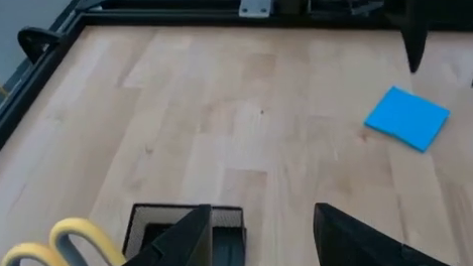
you need to point at the tray at (x=229, y=250) - up or down in your camera picture? Reply in plain English.
Answer:
In the picture, down.
Looking at the image, does the tray at (x=229, y=250) sit to the right of the end effector?
Answer:
No.
Measured only along the gripper's pointing direction, how far away from the fingertips is the tray at (x=229, y=250)? Roughly is fine. Reply in plain English.
Answer:
The tray at (x=229, y=250): 0.17 metres.
